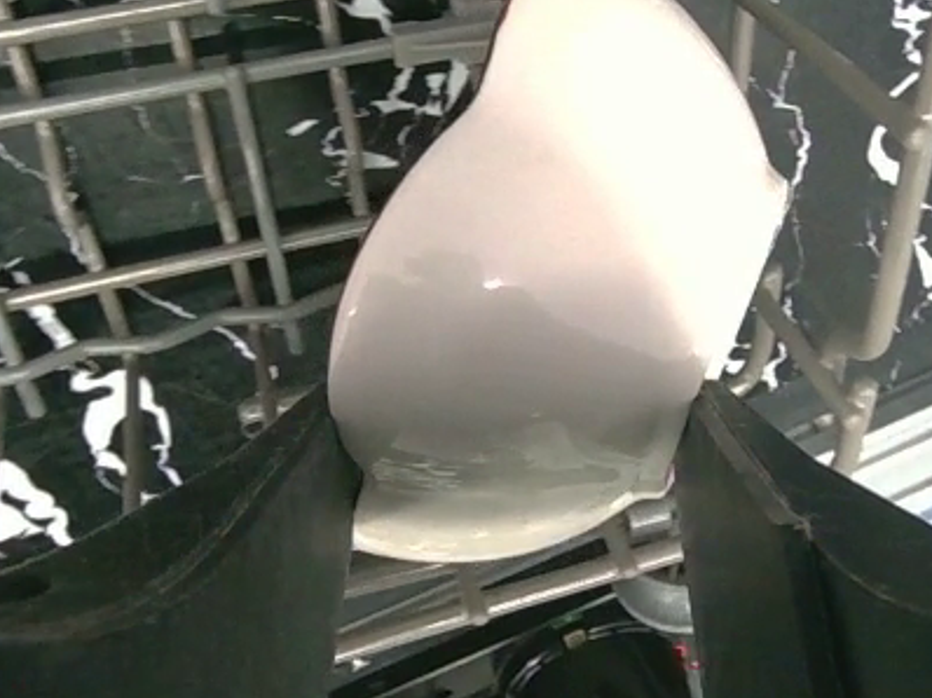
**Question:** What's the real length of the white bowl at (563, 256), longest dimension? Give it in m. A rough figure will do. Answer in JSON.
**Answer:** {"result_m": 0.08}

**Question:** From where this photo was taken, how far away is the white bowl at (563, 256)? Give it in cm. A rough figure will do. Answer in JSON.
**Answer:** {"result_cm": 12}

